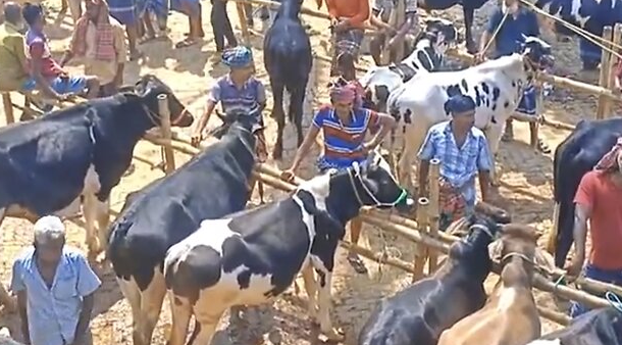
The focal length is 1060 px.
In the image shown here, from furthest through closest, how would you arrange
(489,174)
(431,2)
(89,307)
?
(431,2)
(489,174)
(89,307)

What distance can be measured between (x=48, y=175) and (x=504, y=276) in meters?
3.63

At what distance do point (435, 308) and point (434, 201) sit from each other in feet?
3.36

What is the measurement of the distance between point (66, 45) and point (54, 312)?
25.1ft

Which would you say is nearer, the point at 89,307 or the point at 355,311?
the point at 89,307

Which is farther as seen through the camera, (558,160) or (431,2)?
(431,2)

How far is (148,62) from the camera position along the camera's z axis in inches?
496

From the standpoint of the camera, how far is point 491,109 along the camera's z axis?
885 centimetres

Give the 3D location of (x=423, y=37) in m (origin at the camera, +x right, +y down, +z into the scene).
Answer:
(1.03, -1.23, 9.58)

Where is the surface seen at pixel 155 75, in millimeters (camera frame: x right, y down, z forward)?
(-1798, -1128, 12249)

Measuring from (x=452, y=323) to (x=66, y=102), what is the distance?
4.71 meters

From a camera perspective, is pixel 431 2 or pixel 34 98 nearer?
pixel 34 98

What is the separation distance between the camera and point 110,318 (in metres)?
7.89

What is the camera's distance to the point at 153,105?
8350mm

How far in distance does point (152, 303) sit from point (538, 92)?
4.59m

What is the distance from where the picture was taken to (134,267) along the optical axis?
6.72 meters

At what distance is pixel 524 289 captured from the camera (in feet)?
19.5

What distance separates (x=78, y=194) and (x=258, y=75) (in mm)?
4306

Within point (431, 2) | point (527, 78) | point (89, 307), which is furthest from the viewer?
point (431, 2)

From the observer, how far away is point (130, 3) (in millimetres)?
12110

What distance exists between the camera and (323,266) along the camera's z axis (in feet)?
23.6

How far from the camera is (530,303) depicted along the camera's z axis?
19.5 ft

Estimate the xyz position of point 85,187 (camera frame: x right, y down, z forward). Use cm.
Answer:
(-174, 11, 822)
